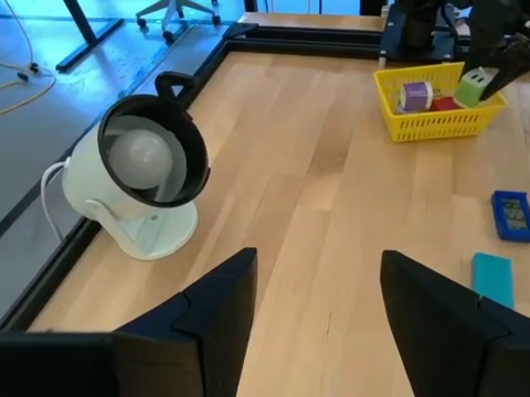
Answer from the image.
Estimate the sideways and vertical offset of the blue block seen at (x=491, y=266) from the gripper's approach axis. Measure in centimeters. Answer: right: 20.2 cm and down: 13.1 cm
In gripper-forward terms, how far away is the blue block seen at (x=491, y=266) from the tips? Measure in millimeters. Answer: ~225 mm
